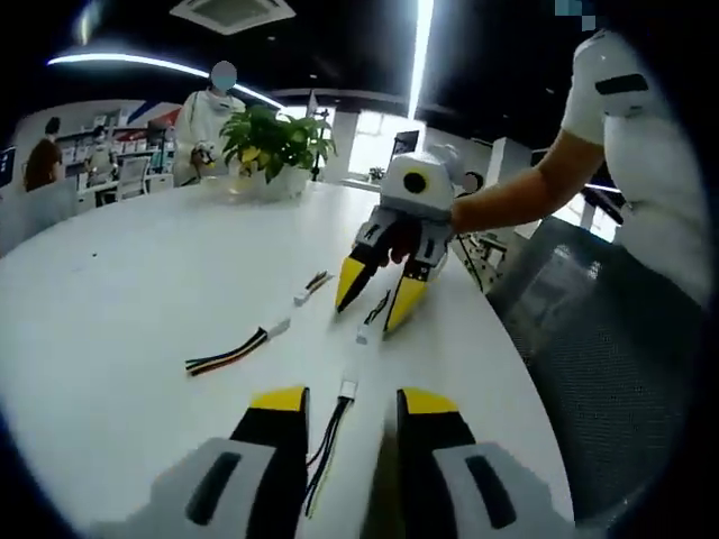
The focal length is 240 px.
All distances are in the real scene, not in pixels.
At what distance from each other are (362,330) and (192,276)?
0.645 ft

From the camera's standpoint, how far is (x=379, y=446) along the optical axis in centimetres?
10.8

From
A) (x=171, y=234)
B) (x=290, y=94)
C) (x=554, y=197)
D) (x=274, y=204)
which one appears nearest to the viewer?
(x=554, y=197)

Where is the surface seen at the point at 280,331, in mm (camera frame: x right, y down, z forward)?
(-62, 42, 179)

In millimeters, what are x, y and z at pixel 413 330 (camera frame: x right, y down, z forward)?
(53, 49, 218)

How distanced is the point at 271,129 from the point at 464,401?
0.735 metres

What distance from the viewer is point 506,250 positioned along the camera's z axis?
9.164 ft

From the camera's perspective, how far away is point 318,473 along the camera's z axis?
0.284ft

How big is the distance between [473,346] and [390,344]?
0.291 ft

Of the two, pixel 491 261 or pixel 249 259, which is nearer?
pixel 249 259

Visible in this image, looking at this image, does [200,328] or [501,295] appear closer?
[200,328]

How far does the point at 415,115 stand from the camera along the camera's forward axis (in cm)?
423.4

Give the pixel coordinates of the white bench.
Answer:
[135, 281]

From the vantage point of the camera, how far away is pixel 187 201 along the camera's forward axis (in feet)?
1.884

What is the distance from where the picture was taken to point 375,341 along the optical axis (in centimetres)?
19.4

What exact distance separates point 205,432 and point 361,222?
0.575 m

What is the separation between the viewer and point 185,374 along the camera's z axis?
0.382 ft

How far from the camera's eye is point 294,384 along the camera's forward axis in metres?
0.137
